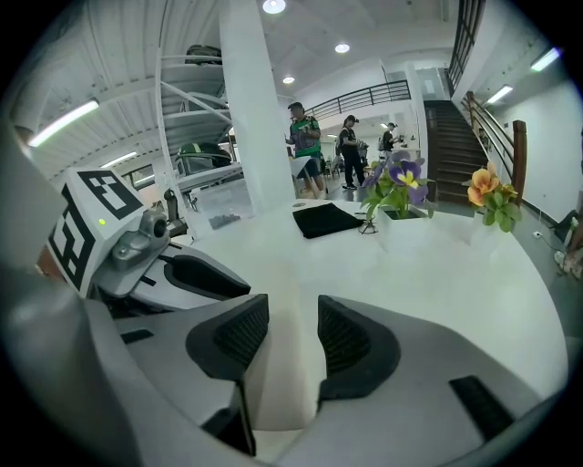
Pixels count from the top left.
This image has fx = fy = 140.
- From this vantage point, how far off is pixel (x=195, y=306)?
- 8.2 cm
- Report the depth value at pixel (x=235, y=265).
- 26.0 cm
- Is the distance from the camera to pixel (x=191, y=148) smaller than the distance from the camera to pixel (x=245, y=272)? Answer yes or no.
- No
- how far between pixel (x=291, y=277) and pixel (x=172, y=233)
- 222.7 cm
- What's the length of the vector from pixel (x=191, y=148) to pixel (x=219, y=131)?
- 57.0 cm
- How far is pixel (x=195, y=306) away from pixel (x=245, y=272)?
- 15.7 cm
- Checking: how far is pixel (x=172, y=233) from my camera right now?
- 160.8 cm
- Please report the distance between the lens and pixel (x=291, y=277).
- 20.4 cm
